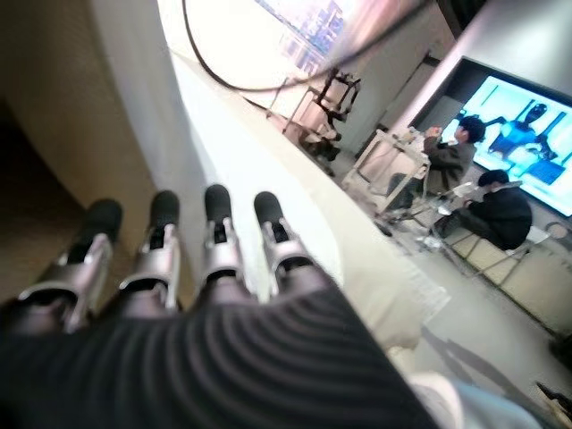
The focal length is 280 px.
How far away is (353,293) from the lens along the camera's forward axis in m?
0.619

